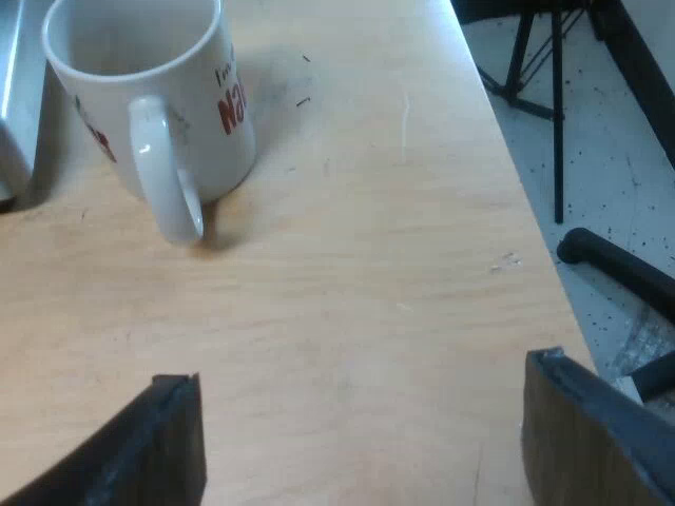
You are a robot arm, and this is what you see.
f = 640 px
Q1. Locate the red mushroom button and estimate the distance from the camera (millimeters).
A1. I can't see the red mushroom button here.

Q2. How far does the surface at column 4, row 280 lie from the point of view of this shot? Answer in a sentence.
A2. Its depth is about 336 mm.

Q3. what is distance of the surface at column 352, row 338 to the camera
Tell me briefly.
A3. Maybe 311 mm.

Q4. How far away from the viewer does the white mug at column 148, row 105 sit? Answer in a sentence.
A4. I'd estimate 283 mm.

